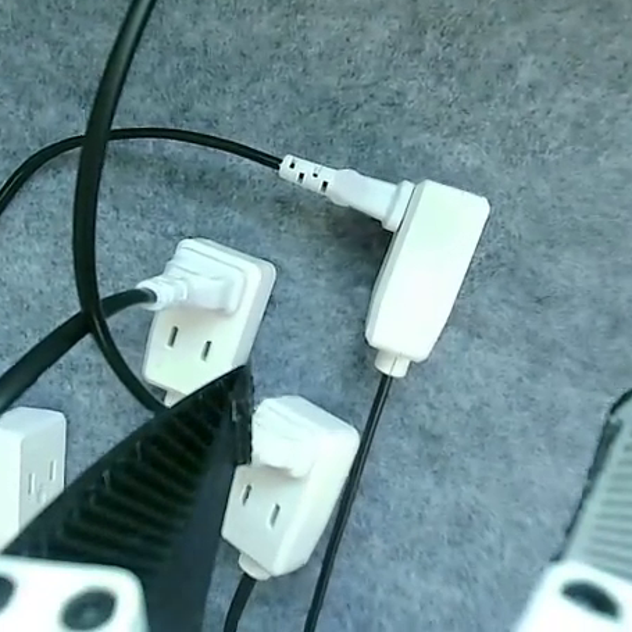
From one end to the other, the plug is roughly 5 cm.
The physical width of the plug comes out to 2 cm.
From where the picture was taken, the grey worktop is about 18 cm away.
